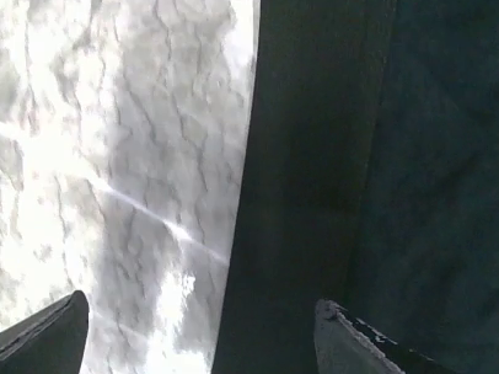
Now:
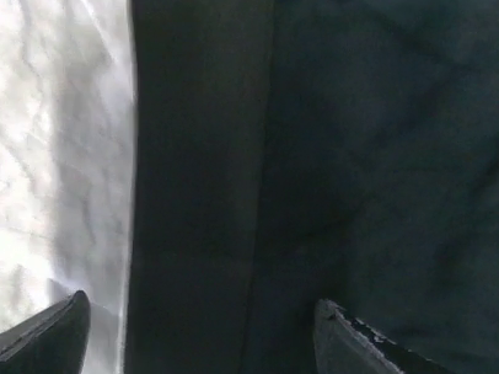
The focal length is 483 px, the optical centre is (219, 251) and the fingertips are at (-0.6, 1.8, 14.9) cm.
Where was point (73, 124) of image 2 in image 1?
[195, 77]
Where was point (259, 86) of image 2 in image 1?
[376, 44]
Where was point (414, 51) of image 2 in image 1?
out of view
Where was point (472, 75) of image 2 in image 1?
out of view
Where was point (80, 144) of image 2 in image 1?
[201, 96]
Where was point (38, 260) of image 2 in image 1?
[152, 205]
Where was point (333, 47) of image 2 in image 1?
[455, 5]
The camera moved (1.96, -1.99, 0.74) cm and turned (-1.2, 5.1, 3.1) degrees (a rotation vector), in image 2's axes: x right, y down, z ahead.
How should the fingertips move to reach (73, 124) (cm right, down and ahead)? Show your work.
Same point in image 1: (195, 77)
Lens distortion: small
Corrected for the turn = (195, 77) rotated by (1.2, -5.1, -3.1) degrees = (141, 67)
Disparity in x = 141 − 73 = 68 px
Pixels from centre = 141 − 219 = -78 px
Depth = (focal length × move right − pixels from centre × move ahead) / disparity = (483 × 1.96 − (-78) × 0.74) / 68 = (946.68 − (-57.72)) / 68 = 1004.4 / 68 = 14.8 cm
Right of the camera = (x − centre x) × depth / focal length = (73 − 219) × 14.8 / 483 = -4.5 cm
Down from the camera = (y − centre y) × depth / focal length = (124 − 251) × 14.8 / 483 = -3.9 cm
Offset = (right, down, depth) − fingertips = (-4.5, -3.9, 14.8) − (-0.6, 1.8, 14.9) = (-3.9, -5.7, -0.1) cm
Would the fingertips close on that exact spot? no
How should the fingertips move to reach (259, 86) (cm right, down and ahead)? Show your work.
Same point in image 1: (376, 44)
Lens distortion: small
Corrected for the turn = (376, 44) rotated by (1.2, -5.1, -3.1) degrees = (320, 30)
Disparity in x = 320 − 259 = 61 px
Pixels from centre = 320 − 219 = 101 px
Depth = (focal length × move right − pixels from centre × move ahead) / disparity = (483 × 1.96 − 101 × 0.74) / 61 = (946.68 − 74.74) / 61 = 871.94 / 61 = 14.3 cm
Right of the camera = (x − centre x) × depth / focal length = (259 − 219) × 14.3 / 483 = 1.2 cm
Down from the camera = (y − centre y) × depth / focal length = (86 − 251) × 14.3 / 483 = -4.9 cm
Offset = (right, down, depth) − fingertips = (1.2, -4.9, 14.3) − (-0.6, 1.8, 14.9) = (1.8, -6.7, -0.6) cm
Would the fingertips close on that exact spot? no
